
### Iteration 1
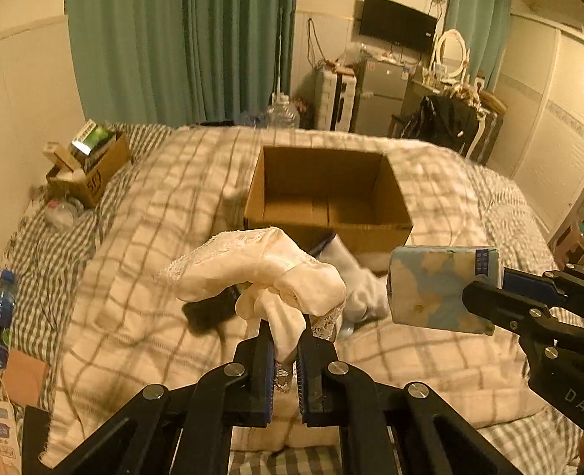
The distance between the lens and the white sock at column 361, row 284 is 11.2 in.
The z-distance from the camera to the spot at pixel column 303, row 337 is 3.8 in.

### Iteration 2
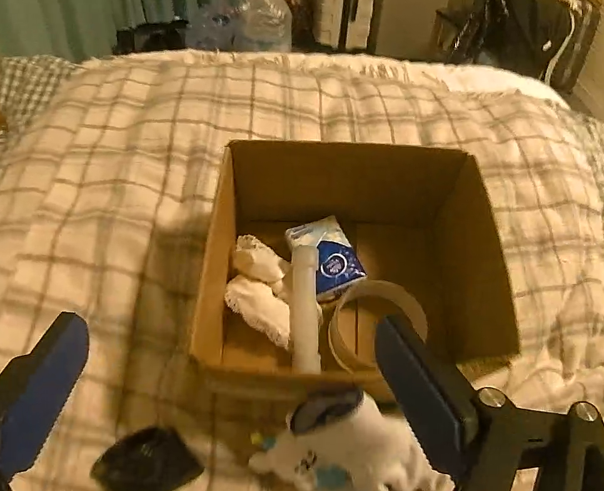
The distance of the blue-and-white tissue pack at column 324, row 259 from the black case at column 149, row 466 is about 9.0 in.
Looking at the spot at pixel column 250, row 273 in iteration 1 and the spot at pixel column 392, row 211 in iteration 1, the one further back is the spot at pixel column 392, row 211 in iteration 1.
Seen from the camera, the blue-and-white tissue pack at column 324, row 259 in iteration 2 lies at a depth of 13.8 in.
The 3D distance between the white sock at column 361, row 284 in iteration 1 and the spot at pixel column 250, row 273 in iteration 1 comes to 7.8 in.
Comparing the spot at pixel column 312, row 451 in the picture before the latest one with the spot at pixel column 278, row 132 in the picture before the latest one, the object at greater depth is the spot at pixel column 278, row 132 in the picture before the latest one.
